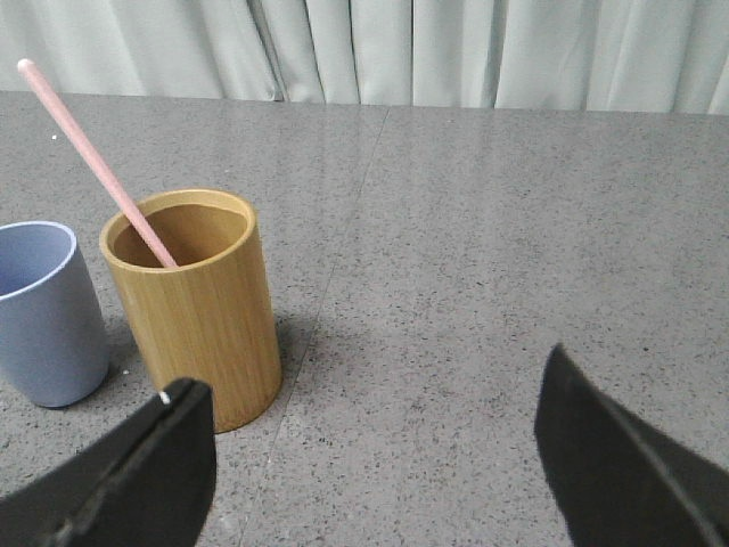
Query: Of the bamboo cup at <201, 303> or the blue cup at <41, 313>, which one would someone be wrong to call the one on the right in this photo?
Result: the blue cup
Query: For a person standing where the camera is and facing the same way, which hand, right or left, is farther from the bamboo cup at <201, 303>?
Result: right
